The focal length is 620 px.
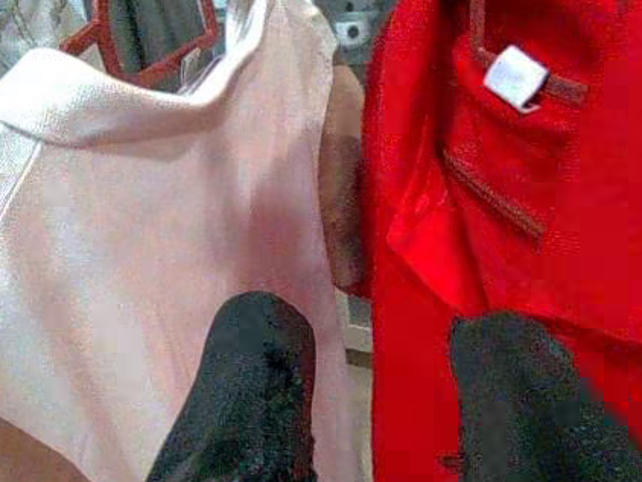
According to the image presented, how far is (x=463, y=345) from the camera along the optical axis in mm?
96

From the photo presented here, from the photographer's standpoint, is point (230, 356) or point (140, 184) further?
point (140, 184)

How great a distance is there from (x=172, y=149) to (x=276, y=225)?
0.109m

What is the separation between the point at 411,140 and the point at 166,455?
0.256 meters

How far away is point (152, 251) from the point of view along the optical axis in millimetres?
303

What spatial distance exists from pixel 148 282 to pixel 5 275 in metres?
0.081

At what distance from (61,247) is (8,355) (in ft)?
0.152

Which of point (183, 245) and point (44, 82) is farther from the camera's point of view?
point (183, 245)

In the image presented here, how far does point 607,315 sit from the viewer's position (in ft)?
0.720

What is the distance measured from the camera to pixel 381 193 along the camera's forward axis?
0.315 metres

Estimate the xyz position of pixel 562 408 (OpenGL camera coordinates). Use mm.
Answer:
(28, -19, -69)

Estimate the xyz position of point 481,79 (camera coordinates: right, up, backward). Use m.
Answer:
(0.069, 0.069, -0.265)

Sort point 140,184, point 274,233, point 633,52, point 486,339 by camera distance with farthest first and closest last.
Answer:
point 274,233 > point 140,184 > point 633,52 > point 486,339

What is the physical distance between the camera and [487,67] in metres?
0.263

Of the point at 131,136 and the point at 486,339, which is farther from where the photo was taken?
the point at 131,136

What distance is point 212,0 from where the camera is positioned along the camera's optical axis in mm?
333

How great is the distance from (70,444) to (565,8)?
0.906 ft

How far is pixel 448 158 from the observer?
0.306m

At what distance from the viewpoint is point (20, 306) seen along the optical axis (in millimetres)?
234

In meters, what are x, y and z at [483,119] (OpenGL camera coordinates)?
(0.072, 0.054, -0.276)

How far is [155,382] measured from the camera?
311mm

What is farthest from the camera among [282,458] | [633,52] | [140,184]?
[140,184]

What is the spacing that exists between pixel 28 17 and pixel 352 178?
0.742ft
